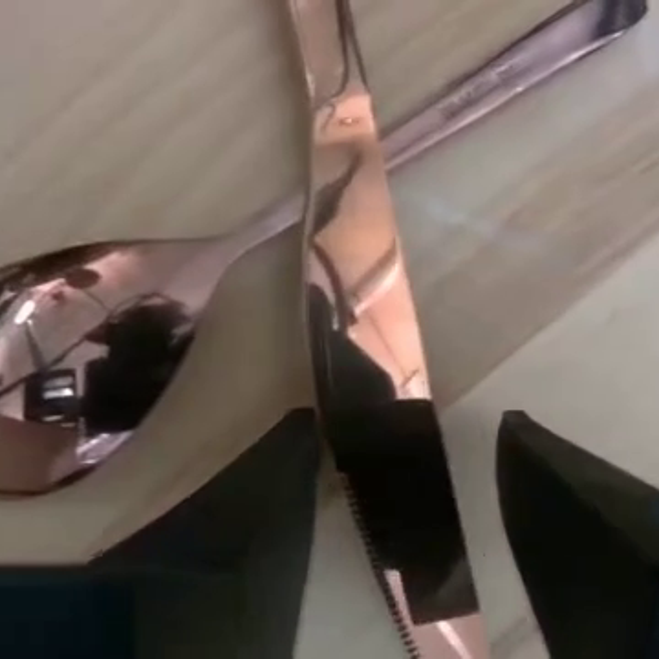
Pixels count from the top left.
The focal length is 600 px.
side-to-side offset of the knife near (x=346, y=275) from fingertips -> Left 0.9 centimetres.
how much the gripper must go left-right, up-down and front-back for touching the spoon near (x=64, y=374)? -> Left 4.9 centimetres, up 2.1 centimetres, back 2.0 centimetres.
